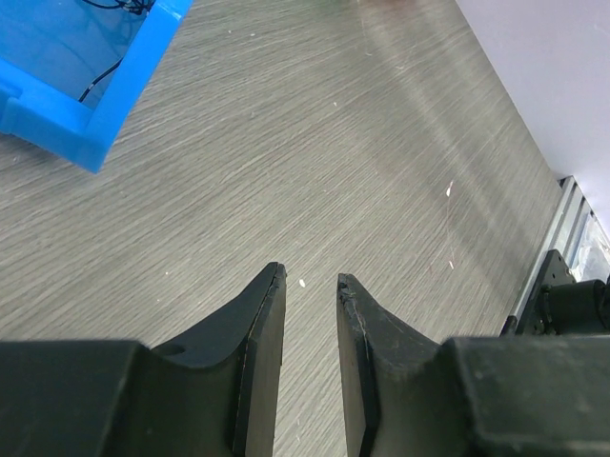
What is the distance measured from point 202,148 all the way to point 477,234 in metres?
0.319

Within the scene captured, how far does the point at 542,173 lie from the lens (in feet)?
2.013

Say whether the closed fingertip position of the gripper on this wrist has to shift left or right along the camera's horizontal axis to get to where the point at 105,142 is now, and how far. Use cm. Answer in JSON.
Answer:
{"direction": "left", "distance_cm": 9.0}

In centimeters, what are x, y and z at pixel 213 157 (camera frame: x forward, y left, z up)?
(28.3, 6.3, 4.9)

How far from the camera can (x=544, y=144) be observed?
0.680m

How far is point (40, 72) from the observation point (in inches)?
9.09

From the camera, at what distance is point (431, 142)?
17.77 inches

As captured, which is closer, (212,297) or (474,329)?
(212,297)

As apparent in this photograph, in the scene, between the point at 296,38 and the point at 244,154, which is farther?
the point at 296,38

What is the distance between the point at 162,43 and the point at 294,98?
0.189 meters

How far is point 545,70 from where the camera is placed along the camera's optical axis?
0.625 meters

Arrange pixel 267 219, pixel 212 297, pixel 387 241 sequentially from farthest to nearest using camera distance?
pixel 387 241 → pixel 267 219 → pixel 212 297

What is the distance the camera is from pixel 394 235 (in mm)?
370

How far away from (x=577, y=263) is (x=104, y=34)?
2.084 feet

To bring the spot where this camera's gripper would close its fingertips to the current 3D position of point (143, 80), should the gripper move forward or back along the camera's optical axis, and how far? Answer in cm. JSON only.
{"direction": "forward", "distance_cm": 2.4}

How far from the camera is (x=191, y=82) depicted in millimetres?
290

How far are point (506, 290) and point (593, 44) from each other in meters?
0.402

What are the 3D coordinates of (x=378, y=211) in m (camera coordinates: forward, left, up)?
(0.368, -0.066, 0.015)

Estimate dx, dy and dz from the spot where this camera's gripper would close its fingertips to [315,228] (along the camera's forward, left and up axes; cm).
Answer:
(16.9, -0.7, 1.8)

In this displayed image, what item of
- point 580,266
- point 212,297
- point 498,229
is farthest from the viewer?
point 580,266

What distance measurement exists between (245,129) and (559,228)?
513mm

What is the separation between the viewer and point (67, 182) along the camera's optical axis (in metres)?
0.225

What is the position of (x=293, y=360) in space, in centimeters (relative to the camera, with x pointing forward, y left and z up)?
(27.5, 0.8, -8.8)

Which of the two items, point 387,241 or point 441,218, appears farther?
point 441,218

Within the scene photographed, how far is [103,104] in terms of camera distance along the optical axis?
0.576 feet

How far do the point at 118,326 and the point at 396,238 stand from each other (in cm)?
24.0

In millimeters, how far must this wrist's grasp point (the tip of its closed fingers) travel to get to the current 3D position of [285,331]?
139
